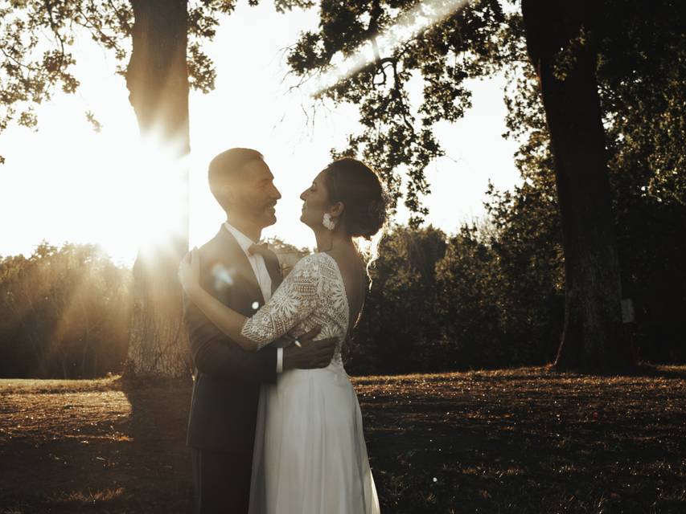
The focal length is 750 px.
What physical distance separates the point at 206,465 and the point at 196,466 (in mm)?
85

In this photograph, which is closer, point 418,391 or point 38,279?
point 418,391

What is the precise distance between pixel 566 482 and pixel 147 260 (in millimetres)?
9120

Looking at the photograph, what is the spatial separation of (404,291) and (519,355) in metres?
11.2

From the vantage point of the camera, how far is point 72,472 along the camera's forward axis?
7.37 meters

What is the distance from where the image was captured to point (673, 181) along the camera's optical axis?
29.9m

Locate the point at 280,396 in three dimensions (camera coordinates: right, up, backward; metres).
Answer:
(-0.34, -0.75, -4.06)

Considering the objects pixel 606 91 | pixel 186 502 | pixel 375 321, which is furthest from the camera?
pixel 375 321

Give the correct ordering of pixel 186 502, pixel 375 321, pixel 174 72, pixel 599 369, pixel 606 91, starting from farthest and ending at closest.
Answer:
pixel 375 321, pixel 606 91, pixel 599 369, pixel 174 72, pixel 186 502

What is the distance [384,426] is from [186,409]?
9.45 ft

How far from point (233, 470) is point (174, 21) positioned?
36.7ft

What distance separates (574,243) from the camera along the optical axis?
743 inches

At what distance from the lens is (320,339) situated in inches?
159

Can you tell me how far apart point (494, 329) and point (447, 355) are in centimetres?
451

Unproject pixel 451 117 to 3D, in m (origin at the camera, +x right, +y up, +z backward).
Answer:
(3.30, 4.24, -22.73)

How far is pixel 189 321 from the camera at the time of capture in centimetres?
398

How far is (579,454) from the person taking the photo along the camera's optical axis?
329 inches

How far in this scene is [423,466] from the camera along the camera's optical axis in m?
7.73

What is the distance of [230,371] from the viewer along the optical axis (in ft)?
12.6

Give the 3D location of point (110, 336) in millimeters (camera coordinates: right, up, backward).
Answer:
(-18607, -6409, -60580)

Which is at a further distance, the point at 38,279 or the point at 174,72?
the point at 38,279

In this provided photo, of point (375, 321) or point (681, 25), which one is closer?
point (681, 25)

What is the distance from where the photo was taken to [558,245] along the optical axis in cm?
3740
